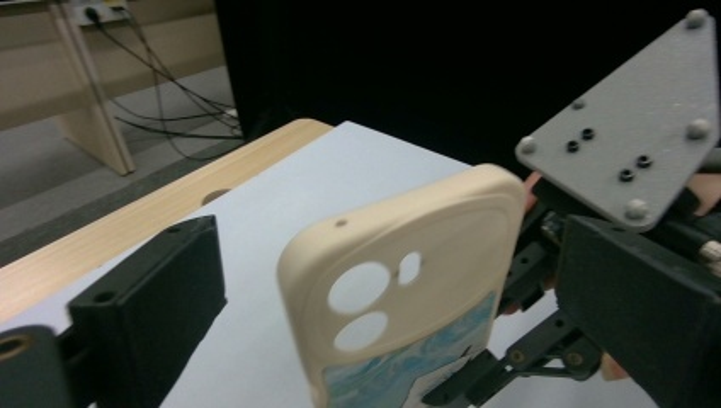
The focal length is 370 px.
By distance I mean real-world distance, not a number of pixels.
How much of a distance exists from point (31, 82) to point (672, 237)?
1.683m

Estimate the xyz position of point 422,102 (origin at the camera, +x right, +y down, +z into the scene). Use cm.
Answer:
(19.2, -31.0, 112.2)

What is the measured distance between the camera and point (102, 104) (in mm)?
1411

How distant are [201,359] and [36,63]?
145.0cm

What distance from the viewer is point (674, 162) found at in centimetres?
12.3

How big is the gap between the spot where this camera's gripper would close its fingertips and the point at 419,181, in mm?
380

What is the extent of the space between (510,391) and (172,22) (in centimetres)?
174.7

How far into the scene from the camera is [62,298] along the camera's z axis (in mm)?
322

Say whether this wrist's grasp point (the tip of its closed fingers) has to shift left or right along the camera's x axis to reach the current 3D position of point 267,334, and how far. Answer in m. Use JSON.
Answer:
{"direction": "left", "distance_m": 0.086}

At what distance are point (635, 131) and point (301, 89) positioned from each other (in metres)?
1.378

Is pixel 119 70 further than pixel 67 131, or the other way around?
pixel 67 131

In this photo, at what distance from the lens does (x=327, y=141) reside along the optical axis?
0.553 m

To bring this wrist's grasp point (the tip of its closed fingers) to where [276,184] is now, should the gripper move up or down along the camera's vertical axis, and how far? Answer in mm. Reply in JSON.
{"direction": "up", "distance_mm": 33}

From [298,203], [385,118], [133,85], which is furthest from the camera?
[133,85]

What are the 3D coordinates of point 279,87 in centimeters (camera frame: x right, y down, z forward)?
(-30.5, -44.8, 140.9)

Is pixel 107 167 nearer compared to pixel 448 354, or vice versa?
pixel 448 354

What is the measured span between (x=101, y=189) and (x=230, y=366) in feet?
5.134

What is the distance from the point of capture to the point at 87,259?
1.254 ft

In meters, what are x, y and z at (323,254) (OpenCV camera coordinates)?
(-0.009, 0.013, 0.097)

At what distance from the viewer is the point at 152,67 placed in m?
1.466

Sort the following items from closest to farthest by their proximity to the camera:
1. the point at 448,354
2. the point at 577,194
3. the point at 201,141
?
the point at 577,194 < the point at 448,354 < the point at 201,141

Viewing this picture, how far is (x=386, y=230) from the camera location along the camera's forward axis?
4.02 inches

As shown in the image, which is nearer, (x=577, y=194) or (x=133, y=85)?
(x=577, y=194)

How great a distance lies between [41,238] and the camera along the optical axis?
1279 millimetres

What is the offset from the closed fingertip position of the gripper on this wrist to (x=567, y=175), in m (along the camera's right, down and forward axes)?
(0.070, -0.018, 0.028)

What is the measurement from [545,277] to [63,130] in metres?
2.206

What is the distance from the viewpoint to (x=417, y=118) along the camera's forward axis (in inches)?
45.75
